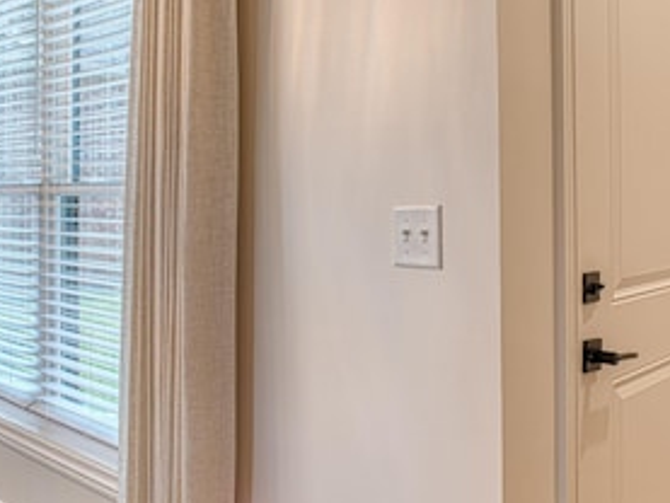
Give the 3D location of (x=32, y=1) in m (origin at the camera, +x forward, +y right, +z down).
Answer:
(2.71, -1.07, -0.91)

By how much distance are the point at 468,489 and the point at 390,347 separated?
32 centimetres

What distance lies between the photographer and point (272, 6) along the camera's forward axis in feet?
5.81

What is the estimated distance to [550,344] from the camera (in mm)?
1453

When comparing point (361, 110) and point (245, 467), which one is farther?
point (245, 467)

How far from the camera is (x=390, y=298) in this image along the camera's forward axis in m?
1.54

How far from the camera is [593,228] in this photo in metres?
1.56

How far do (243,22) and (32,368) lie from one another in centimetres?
156

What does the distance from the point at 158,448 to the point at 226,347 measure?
11.5 inches

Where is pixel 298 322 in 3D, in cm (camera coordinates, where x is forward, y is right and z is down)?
(176, -7, 16)

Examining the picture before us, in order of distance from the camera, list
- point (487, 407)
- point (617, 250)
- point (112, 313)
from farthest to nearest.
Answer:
point (112, 313) → point (617, 250) → point (487, 407)

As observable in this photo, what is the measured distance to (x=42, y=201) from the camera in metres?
2.71

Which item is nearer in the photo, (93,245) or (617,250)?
(617,250)

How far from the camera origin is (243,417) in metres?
1.92

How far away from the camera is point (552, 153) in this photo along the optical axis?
142 centimetres

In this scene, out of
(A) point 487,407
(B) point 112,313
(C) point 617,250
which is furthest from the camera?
(B) point 112,313

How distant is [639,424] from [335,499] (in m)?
0.75

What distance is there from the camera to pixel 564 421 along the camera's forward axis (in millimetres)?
1478

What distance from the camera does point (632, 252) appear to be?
1.69 metres

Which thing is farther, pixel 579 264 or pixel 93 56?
pixel 93 56

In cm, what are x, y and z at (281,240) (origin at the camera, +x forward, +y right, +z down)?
(179, -12, -3)

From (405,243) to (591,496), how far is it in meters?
0.70

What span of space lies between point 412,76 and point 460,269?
0.41 meters
